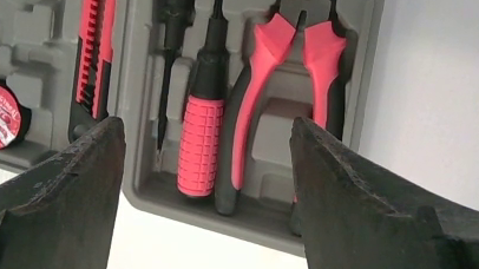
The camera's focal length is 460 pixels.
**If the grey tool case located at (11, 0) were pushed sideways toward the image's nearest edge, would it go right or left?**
left

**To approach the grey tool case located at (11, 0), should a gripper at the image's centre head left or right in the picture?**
left

